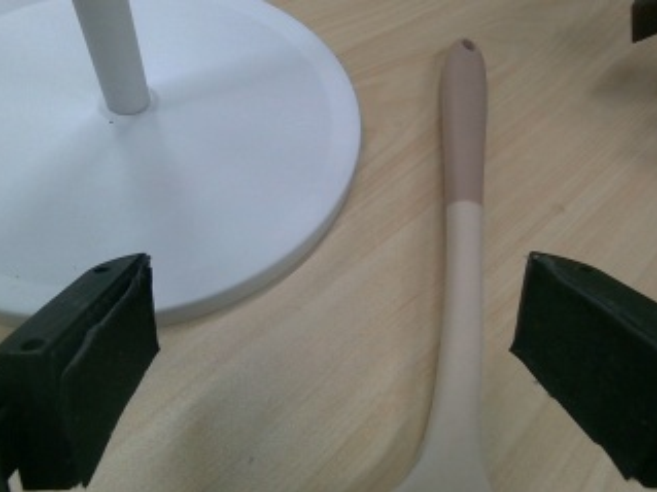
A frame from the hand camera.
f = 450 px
Tell me: the surface at x=497, y=266 or the surface at x=606, y=342, which is nearer the camera?

the surface at x=606, y=342

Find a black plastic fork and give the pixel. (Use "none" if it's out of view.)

none

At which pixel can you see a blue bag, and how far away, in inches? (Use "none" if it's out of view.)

none

Where in the image can you see the dusty-pink handle? (Use "none" if it's out of view.)

x=464, y=151

